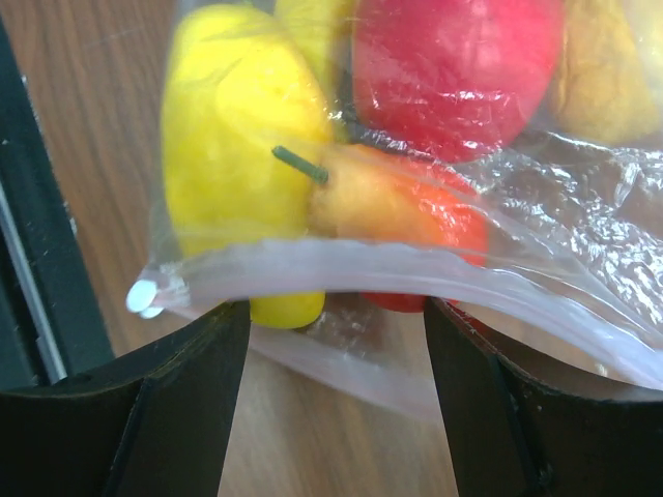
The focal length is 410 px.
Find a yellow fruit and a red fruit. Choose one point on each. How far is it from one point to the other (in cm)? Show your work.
Yellow fruit: at (242, 93), depth ≈ 13.9 cm
Red fruit: at (452, 75), depth ≈ 14.4 cm
Offset in the image plane ≈ 7.4 cm
Depth offset = 14.4 − 13.9 = 0.5 cm
Distance = √(offset in the image plane² + depth offset²) = √(7.4² + 0.5²) = 7.4 cm
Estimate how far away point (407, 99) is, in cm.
14.8
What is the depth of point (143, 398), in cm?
7.0
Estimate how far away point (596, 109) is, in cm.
18.2
